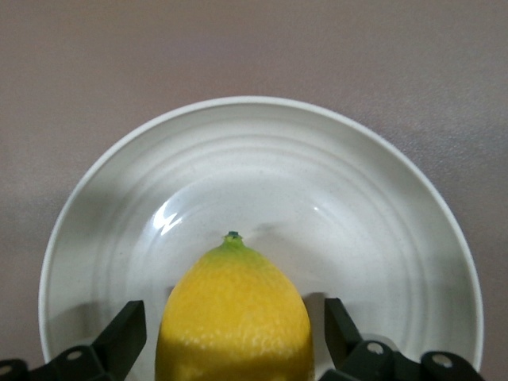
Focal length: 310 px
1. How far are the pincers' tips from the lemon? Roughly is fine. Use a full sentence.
The lemon lies roughly 6 cm from the fingertips.
